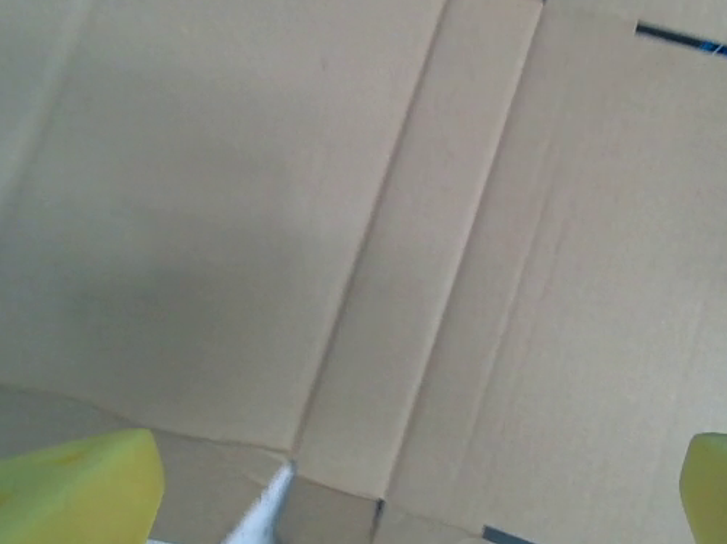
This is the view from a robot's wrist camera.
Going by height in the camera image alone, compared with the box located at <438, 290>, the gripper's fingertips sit lower.
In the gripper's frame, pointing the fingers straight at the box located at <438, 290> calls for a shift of 0.01 metres right and 0.07 metres down.
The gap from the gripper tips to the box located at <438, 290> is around 0.19 metres.
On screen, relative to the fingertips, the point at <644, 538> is lower.
